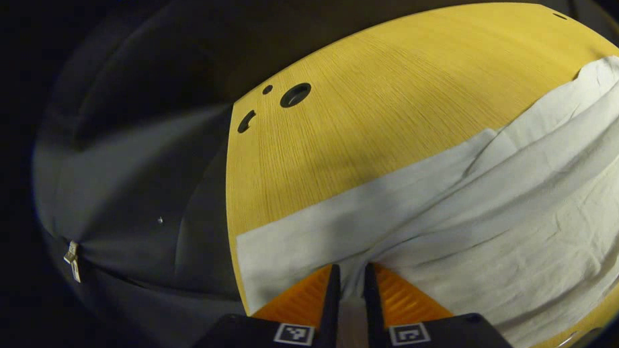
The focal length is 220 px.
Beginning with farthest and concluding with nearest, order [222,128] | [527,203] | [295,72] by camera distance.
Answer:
[222,128], [295,72], [527,203]

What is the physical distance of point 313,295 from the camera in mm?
102

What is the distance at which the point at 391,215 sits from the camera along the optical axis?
0.481ft

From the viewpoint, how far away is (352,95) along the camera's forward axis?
0.244 m

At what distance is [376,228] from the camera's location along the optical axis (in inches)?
5.84

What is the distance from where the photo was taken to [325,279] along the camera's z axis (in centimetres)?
12.4

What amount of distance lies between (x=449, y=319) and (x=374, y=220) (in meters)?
0.103

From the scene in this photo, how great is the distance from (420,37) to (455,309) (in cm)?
38.8

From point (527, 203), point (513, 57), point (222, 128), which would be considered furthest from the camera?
point (222, 128)

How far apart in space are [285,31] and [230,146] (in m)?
0.245

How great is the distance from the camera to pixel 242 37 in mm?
283

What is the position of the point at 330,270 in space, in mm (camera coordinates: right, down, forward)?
(12, 76, 136)

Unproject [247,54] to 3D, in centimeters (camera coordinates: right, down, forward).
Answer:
(-12.5, -24.2, 32.6)

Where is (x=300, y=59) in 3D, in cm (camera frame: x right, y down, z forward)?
(-3.1, -26.3, 38.3)

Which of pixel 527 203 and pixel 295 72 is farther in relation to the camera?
pixel 295 72

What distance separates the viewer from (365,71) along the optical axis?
257mm

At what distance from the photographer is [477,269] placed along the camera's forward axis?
0.295 ft

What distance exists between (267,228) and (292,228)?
32 mm

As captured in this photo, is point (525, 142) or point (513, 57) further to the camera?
point (513, 57)

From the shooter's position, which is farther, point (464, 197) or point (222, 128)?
point (222, 128)

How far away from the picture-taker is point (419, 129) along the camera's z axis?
0.170 m

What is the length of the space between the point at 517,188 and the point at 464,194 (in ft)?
0.141

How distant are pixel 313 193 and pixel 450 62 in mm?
241
